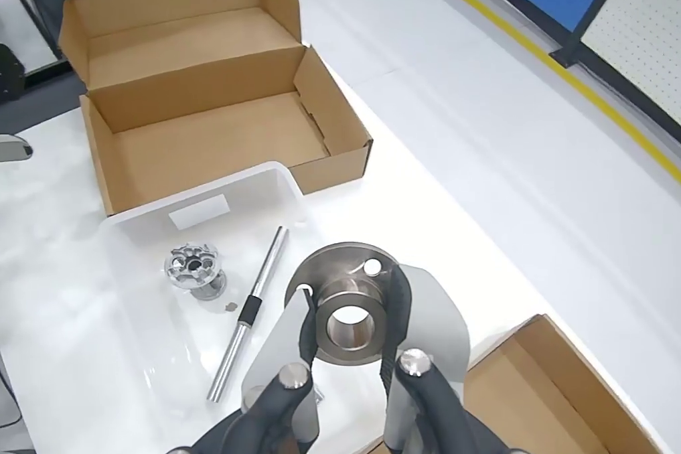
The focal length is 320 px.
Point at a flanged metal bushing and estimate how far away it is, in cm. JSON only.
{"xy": [347, 278], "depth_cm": 12.7}
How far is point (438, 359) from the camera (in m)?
0.094
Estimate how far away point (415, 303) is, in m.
0.103
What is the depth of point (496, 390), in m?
0.368
